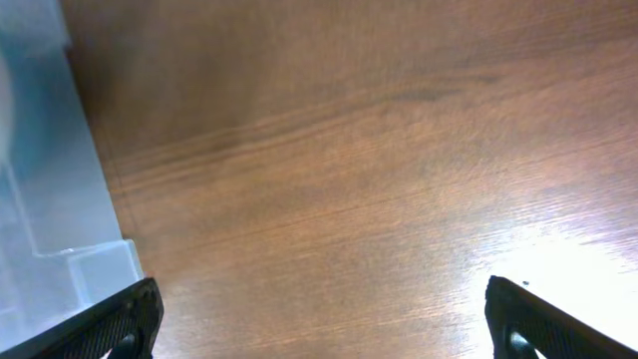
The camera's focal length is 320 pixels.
shallower of the point at x=148, y=35 and the point at x=41, y=286:
The point at x=41, y=286.
the desk located at x=558, y=264 camera distance:
269 mm.
viewer distance to the point at x=502, y=22:
270 mm.
dist the desk located at x=558, y=264 to the point at x=400, y=75:
209 mm.
the point at x=400, y=75 camera range:
282 mm.
true distance the point at x=148, y=35 to the point at x=256, y=335:
307 mm.
the point at x=41, y=286 to the point at x=257, y=27 dist:
264 mm.
